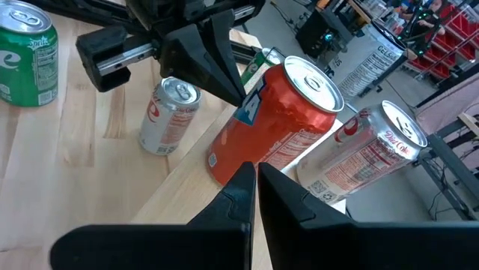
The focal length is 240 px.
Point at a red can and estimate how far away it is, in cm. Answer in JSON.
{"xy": [283, 118], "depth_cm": 16.6}
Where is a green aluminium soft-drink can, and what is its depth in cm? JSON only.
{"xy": [28, 37], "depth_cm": 25.8}
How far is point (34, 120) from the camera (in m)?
0.323
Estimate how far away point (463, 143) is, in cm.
251.1
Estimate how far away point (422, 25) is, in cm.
335.9
